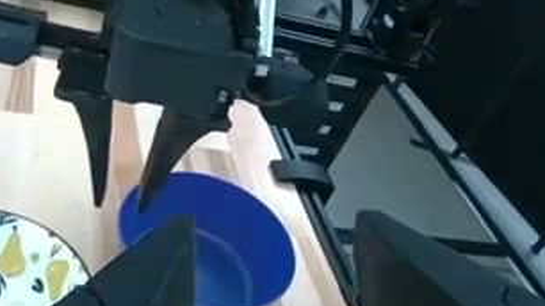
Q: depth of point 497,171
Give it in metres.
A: Approximately 2.62 m
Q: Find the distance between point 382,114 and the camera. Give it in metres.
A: Approximately 2.89 m
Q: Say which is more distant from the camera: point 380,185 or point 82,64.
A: Point 380,185
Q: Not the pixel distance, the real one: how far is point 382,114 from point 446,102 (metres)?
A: Approximately 0.32 m
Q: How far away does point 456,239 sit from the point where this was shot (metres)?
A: Approximately 2.25 m
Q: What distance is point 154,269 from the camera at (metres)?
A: Approximately 0.08 m
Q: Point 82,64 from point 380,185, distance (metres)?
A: Approximately 2.15 m
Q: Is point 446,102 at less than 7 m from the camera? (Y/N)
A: Y
